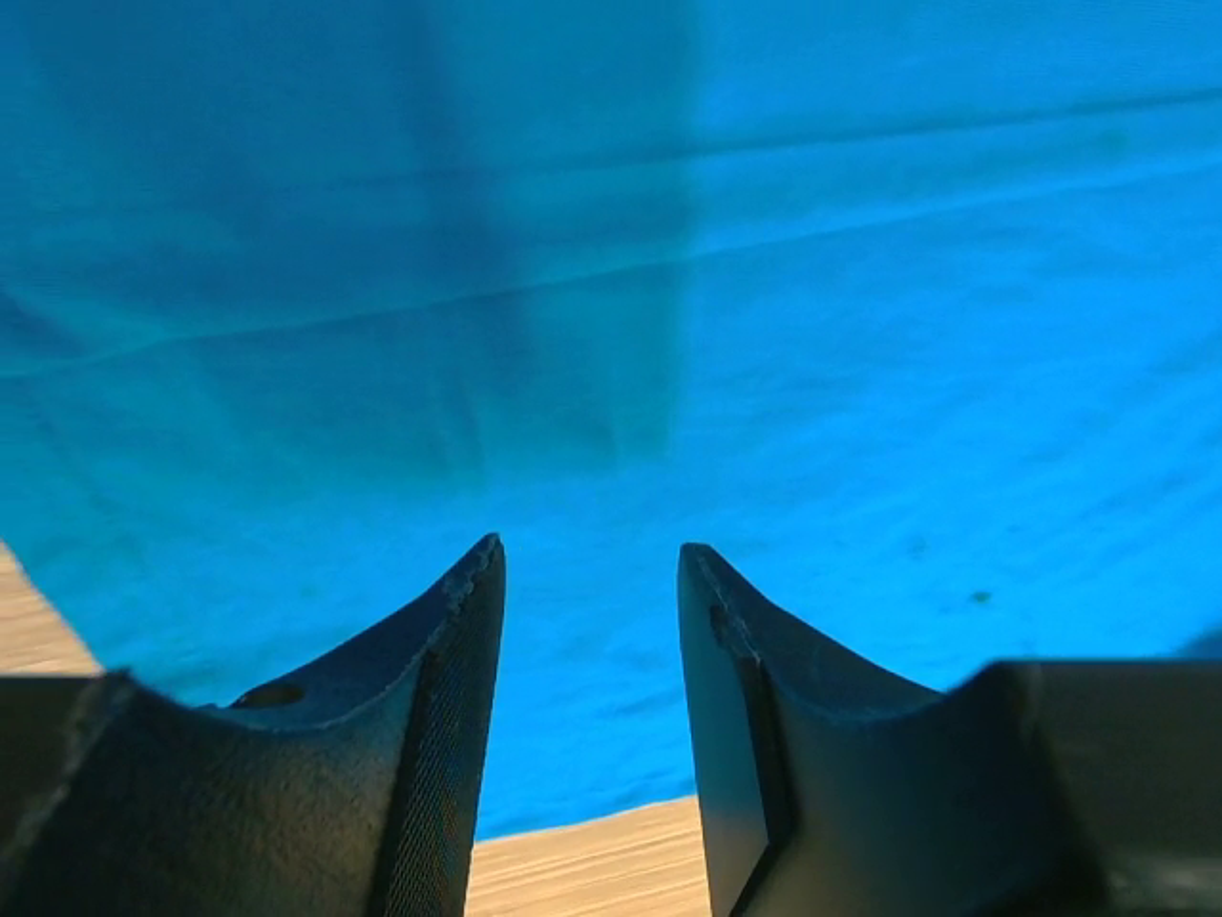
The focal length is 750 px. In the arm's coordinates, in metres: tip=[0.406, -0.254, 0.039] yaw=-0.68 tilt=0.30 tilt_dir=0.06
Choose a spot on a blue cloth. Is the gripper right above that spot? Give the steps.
Blue cloth: pixel (829, 291)
Spot straight below the gripper: (571, 473)
Offset right in the image ≈ 0.054 m
Offset up in the image ≈ 0.040 m
Image right, in the arm's axes = (cos(yaw), sin(yaw)) = (cos(-0.68), sin(-0.68)) = (0.778, -0.629)
Image up, in the arm's axes = (-sin(yaw), cos(yaw)) = (0.629, 0.778)
Move = offset right × image right + offset up × image up = 0.054 × (0.778, -0.629) + 0.040 × (0.629, 0.778) = (0.067, -0.003) m
Goal = tip + move = (0.406, -0.254) + (0.067, -0.003) = (0.473, -0.257) m
Distance to move = √(0.067² + (-0.003)²) = 0.067 m
Lined up (within 0.02 m)? 0.067 ≥ 0.02, so no
